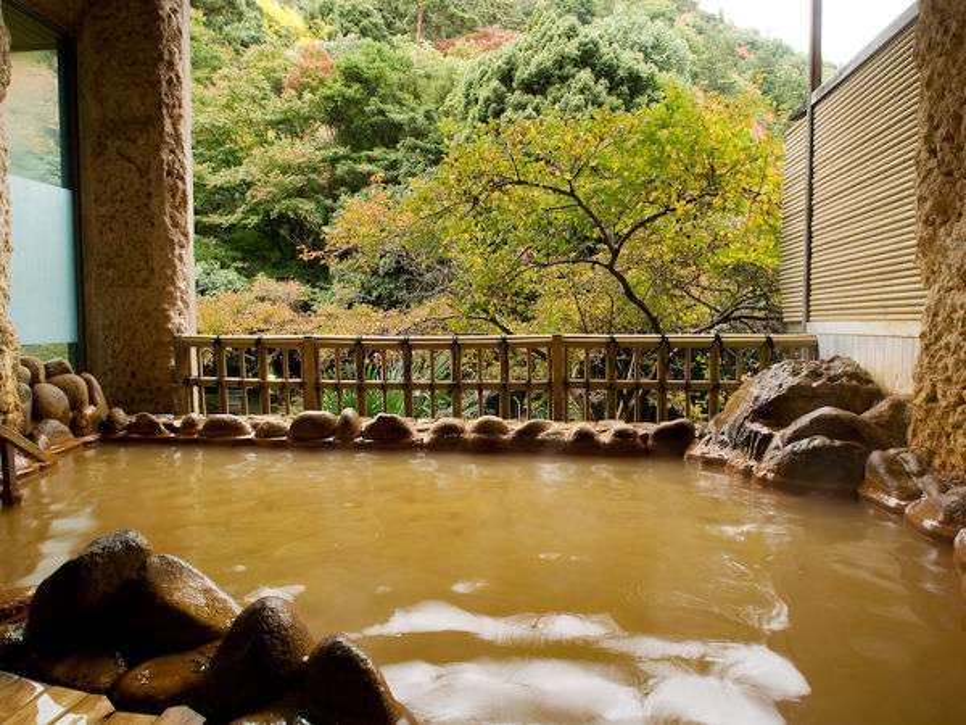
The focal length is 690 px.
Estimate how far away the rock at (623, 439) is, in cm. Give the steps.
Endpoints: (605, 438), (647, 437)
Actual size: about 29.0 cm
Apparent size = sqrt((647 - 605)^2 + (438 - 437)^2) = 42 px
Depth = focal length * actual size / apparent size = 690 * 29.0 / 42 = 476.4 cm
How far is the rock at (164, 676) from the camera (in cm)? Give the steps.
Endpoints: (110, 692), (214, 655)
Actual size: about 28.2 cm
Apparent size = sqrt((214 - 110)^2 + (692 - 655)^2) = 110 px
Depth = focal length * actual size / apparent size = 690 * 28.2 / 110 = 176.9 cm
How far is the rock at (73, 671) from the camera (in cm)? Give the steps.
Endpoints: (33, 671), (124, 671)
Actual size: about 24.6 cm
Apparent size = 124 - 33 = 91 px
Depth = focal length * actual size / apparent size = 690 * 24.6 / 91 = 186.5 cm
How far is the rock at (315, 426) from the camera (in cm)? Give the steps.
Endpoints: (288, 426), (336, 426)
Actual size: about 36.2 cm
Apparent size = 336 - 288 = 48 px
Depth = focal length * actual size / apparent size = 690 * 36.2 / 48 = 520.4 cm
